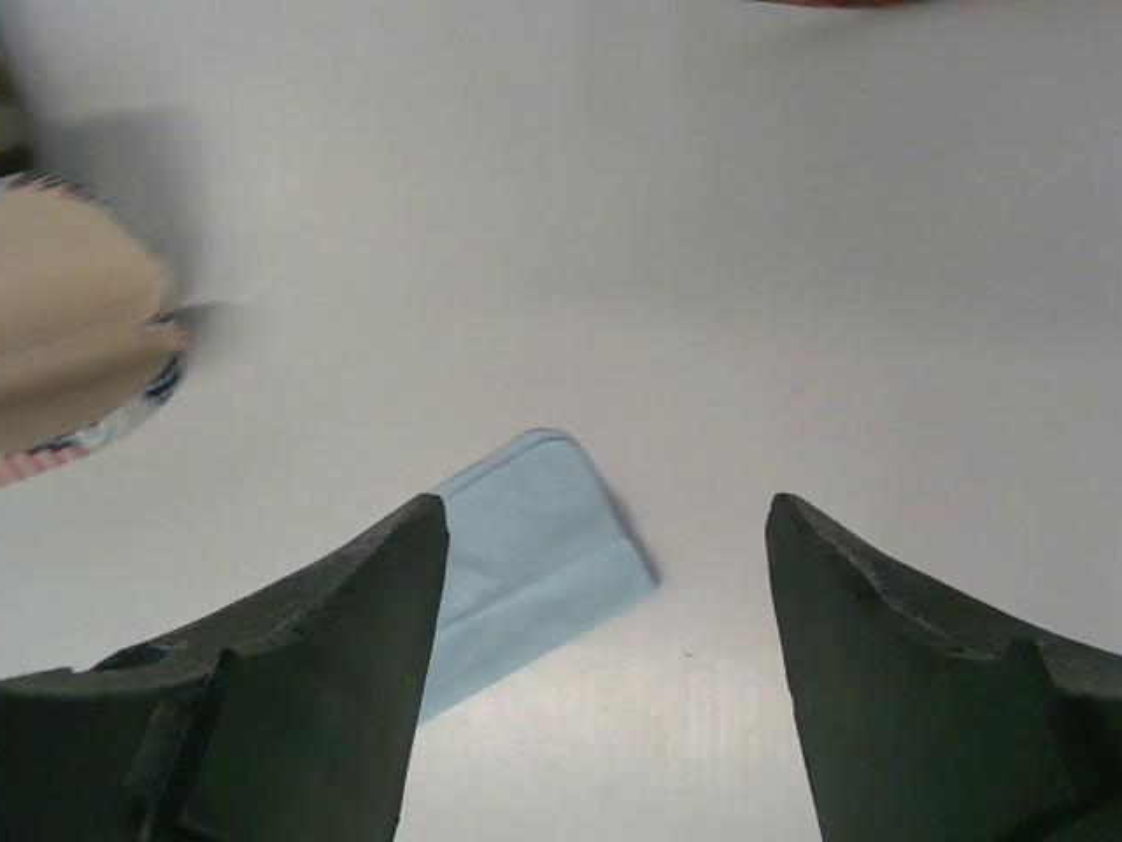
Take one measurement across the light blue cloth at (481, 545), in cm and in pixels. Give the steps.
Actual span: about 6.9 cm
Endpoints: (446, 482), (543, 655)
Span in the image = sqrt((543 - 446)^2 + (655 - 482)^2) = 198 px
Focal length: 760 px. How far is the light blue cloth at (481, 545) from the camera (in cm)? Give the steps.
Distance from the camera = focal length * actual span / span in the image = 760 * 6.9 / 198 = 26.5 cm
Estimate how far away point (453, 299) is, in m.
0.256
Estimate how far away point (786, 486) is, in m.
0.242
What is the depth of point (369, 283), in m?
0.261
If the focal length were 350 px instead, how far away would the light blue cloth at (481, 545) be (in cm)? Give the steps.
Distance from the camera = focal length * actual span / span in the image = 350 * 6.9 / 198 = 12.2 cm
